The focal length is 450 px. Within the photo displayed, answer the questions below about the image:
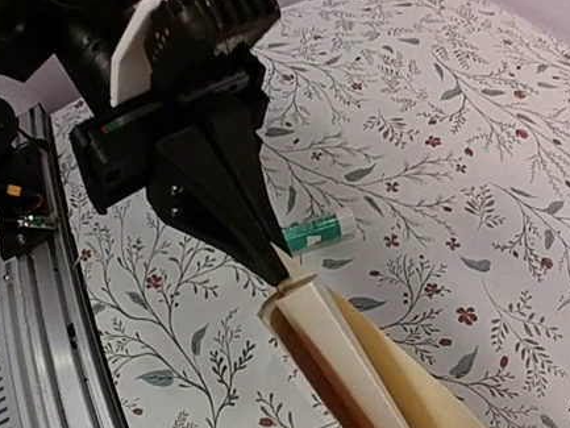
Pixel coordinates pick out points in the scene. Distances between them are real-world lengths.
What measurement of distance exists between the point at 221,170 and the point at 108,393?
0.249 metres

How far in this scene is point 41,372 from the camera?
34.8 cm

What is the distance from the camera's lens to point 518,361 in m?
0.298

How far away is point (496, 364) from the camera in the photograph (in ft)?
0.985

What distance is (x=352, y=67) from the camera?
0.555m

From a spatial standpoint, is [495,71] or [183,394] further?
[495,71]

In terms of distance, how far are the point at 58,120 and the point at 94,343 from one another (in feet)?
1.277

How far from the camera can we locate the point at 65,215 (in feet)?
1.551

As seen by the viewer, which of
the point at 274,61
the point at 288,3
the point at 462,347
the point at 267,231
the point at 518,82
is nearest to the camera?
the point at 267,231

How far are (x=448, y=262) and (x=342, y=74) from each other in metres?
0.293

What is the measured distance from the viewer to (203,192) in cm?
18.7

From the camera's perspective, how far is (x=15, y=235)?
447 mm

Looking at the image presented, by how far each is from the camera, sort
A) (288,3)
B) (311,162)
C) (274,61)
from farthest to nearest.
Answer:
(288,3)
(274,61)
(311,162)

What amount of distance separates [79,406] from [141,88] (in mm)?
277

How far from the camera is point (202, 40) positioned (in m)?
0.126

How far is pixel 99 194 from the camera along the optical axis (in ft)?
0.666

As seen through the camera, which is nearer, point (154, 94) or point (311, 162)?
point (154, 94)

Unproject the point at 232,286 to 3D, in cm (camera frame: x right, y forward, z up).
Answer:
(-4.5, 37.8, -6.2)

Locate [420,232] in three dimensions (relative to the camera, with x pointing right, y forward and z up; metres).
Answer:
(0.120, 0.385, -0.015)

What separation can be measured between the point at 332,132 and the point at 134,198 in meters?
0.225

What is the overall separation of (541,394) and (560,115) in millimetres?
332

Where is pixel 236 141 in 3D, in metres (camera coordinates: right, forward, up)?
(-0.021, 0.196, 0.032)

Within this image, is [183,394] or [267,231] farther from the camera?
[183,394]
